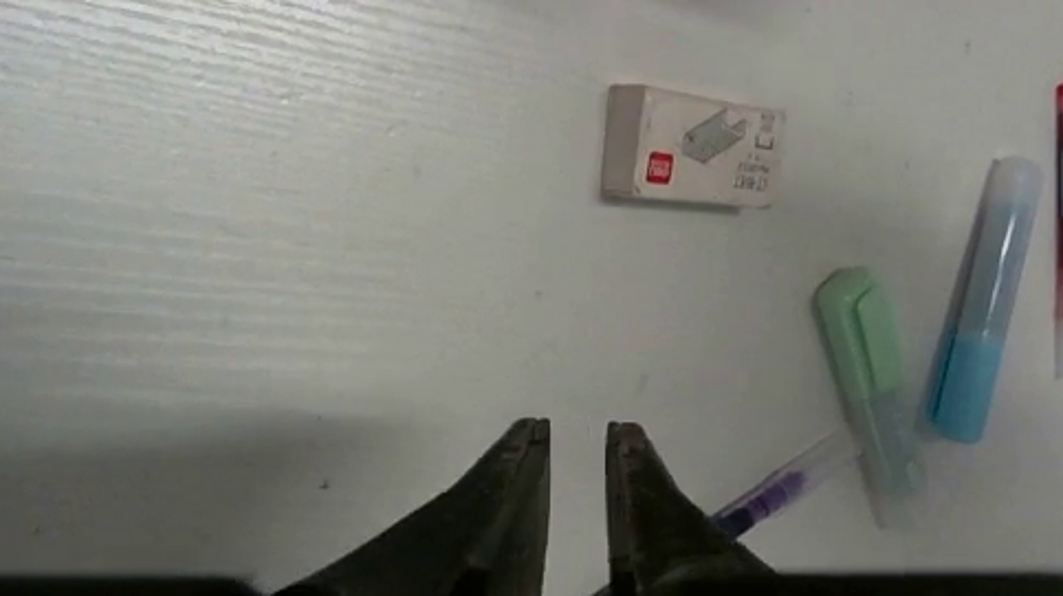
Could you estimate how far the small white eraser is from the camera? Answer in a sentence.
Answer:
The range from the camera to the small white eraser is 9.4 inches.
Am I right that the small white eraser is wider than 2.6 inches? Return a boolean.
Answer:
False
